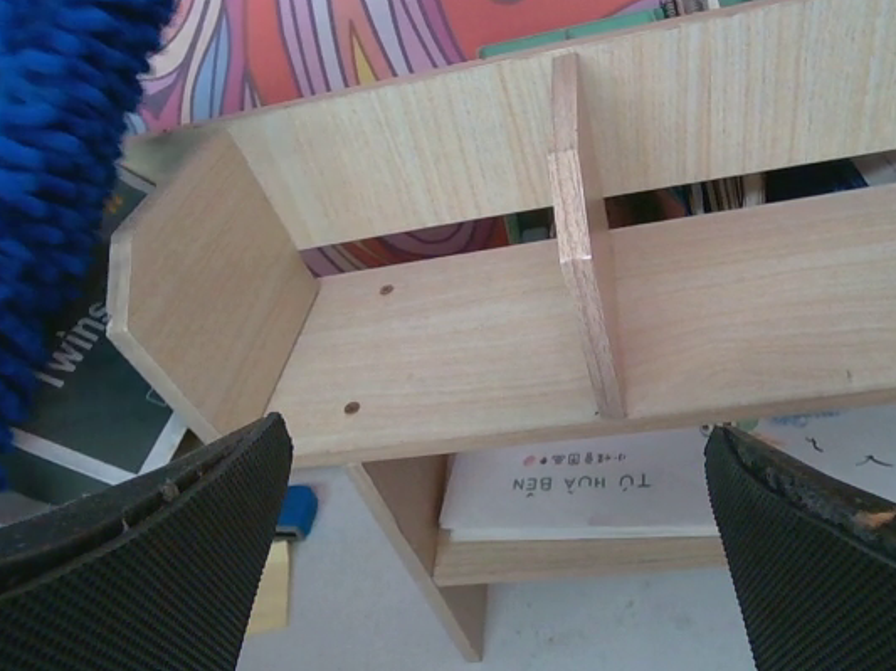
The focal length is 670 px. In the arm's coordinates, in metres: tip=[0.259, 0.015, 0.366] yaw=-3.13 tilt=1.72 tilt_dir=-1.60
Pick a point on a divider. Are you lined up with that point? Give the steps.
Divider: pixel (585, 254)
Going straight down, the gripper lands at: (575, 656)
Gap right in the image ≈ 0.025 m
Gap up in the image ≈ 0.099 m
Image right, in the arm's axes = (cos(yaw), sin(yaw)) = (cos(-3.13), sin(-3.13)) = (-1.000, -0.012)
Image up, in the arm's axes = (-sin(yaw), cos(yaw)) = (0.012, -1.000)
Move = gap right × image right + gap up × image up = 0.025 × (-1.000, -0.012) + 0.099 × (0.012, -1.000) = (-0.024, -0.099) m
Goal = tip + move = (0.259, 0.015) + (-0.024, -0.099) = (0.235, -0.084) m
Distance to move = √((-0.024)² + (-0.099)²) = 0.102 m
Lined up (within 0.02 m)? 0.102 ≥ 0.02, so no
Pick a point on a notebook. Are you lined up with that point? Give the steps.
Notebook: pixel (616, 486)
Going straight down, the gripper lands at: (575, 656)
Gap right in the image ≈ 0.019 m
Gap up in the image ≈ 0.147 m
Image right, in the arm's axes = (cos(yaw), sin(yaw)) = (cos(-3.13), sin(-3.13)) = (-1.000, -0.012)
Image up, in the arm's axes = (-sin(yaw), cos(yaw)) = (0.012, -1.000)
Move = gap right × image right + gap up × image up = 0.019 × (-1.000, -0.012) + 0.147 × (0.012, -1.000) = (-0.017, -0.147) m
Goal = tip + move = (0.259, 0.015) + (-0.017, -0.147) = (0.242, -0.132) m
Distance to move = √((-0.017)² + (-0.147)²) = 0.148 m
Lined up (within 0.02 m)? 0.148 ≥ 0.02, so no
